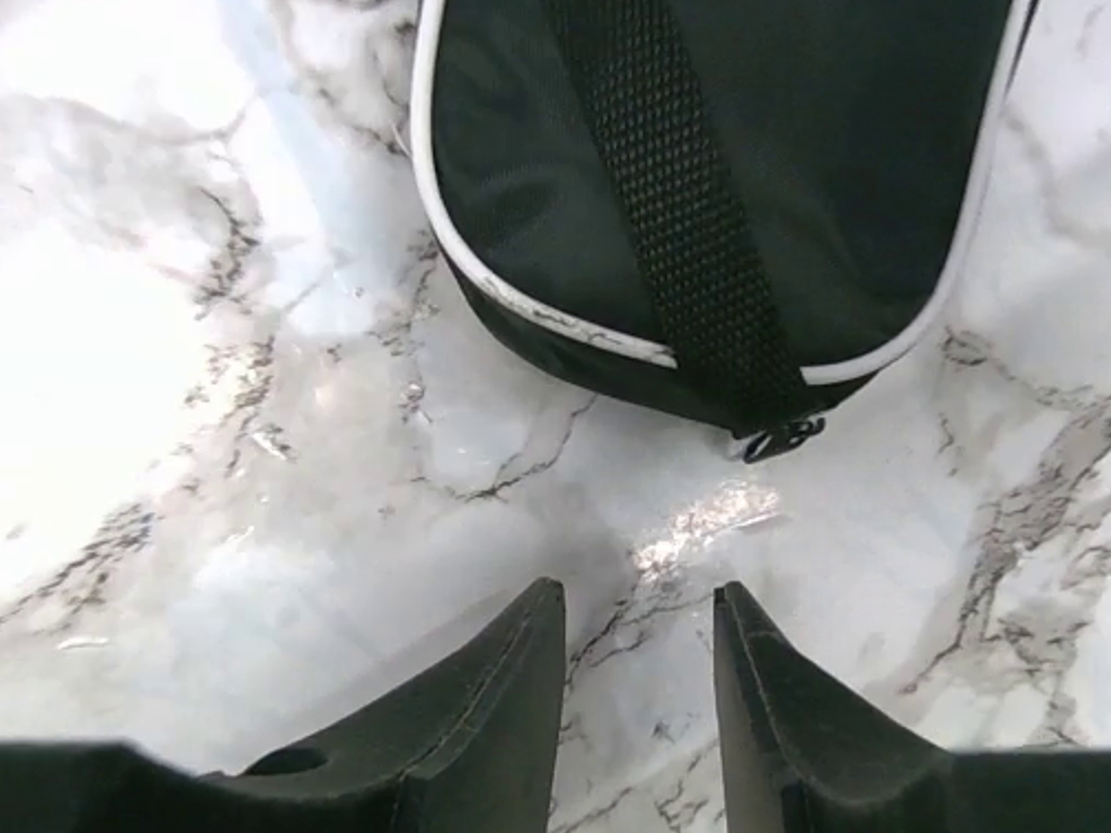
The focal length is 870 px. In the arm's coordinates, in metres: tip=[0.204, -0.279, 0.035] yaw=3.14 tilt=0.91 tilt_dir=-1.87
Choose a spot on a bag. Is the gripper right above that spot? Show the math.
Bag: pixel (701, 166)
Where the gripper would land: (599, 584)
Error right in the picture ≈ 0.006 m
Error up in the picture ≈ 0.070 m
Picture right, in the arm's axes = (cos(yaw), sin(yaw)) = (cos(3.14), sin(3.14)) = (-1.000, 0.002)
Picture up, in the arm's axes = (-sin(yaw), cos(yaw)) = (-0.002, -1.000)
Move = error right · picture right + error up · picture up = 0.006 · (-1.000, 0.002) + 0.070 · (-0.002, -1.000) = (-0.006, -0.070) m
Target = tip + move = (0.204, -0.279) + (-0.006, -0.070) = (0.198, -0.349) m
Distance to move = √((-0.006)² + (-0.070)²) = 0.070 m
Lined up (within 0.02 m)? 0.070 ≥ 0.02, so no
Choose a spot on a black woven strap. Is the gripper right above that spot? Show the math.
Black woven strap: pixel (604, 1)
Where the gripper would land: (599, 584)
Error right in the picture ≈ -0.009 m
Error up in the picture ≈ 0.095 m
Picture right, in the arm's axes = (cos(yaw), sin(yaw)) = (cos(3.14), sin(3.14)) = (-1.000, 0.002)
Picture up, in the arm's axes = (-sin(yaw), cos(yaw)) = (-0.002, -1.000)
Move = error right · picture right + error up · picture up = -0.009 · (-1.000, 0.002) + 0.095 · (-0.002, -1.000) = (0.009, -0.095) m
Target = tip + move = (0.204, -0.279) + (0.009, -0.095) = (0.213, -0.374) m
Distance to move = √(0.009² + (-0.095)²) = 0.095 m
Lined up (within 0.02 m)? 0.095 ≥ 0.02, so no
